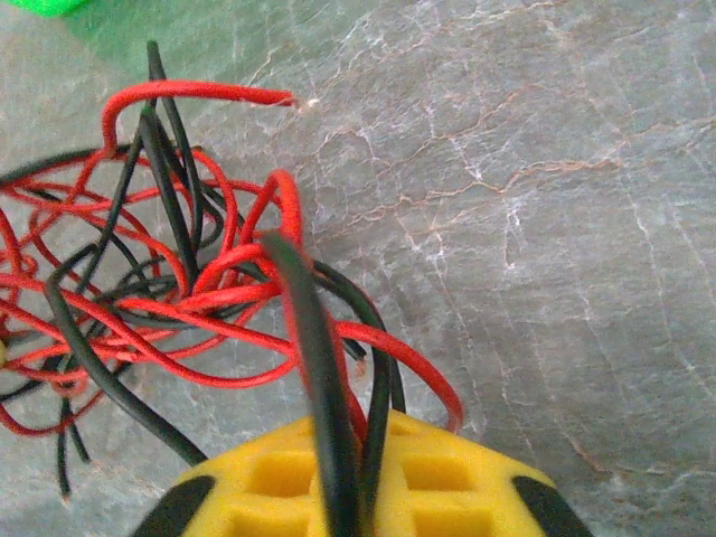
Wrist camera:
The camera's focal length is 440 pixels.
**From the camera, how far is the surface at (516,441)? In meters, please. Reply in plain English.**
From the viewpoint of this photo, the surface at (516,441) is 0.118 m away.

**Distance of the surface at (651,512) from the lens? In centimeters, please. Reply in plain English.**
From where the picture was taken, the surface at (651,512) is about 10.1 cm away.

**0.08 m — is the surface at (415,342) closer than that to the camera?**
no

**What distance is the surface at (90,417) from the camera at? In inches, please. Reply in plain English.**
The depth of the surface at (90,417) is 8.6 in.

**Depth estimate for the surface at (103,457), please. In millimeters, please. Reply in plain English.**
The camera sees the surface at (103,457) at a depth of 208 mm.

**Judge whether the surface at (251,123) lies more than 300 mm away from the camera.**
no

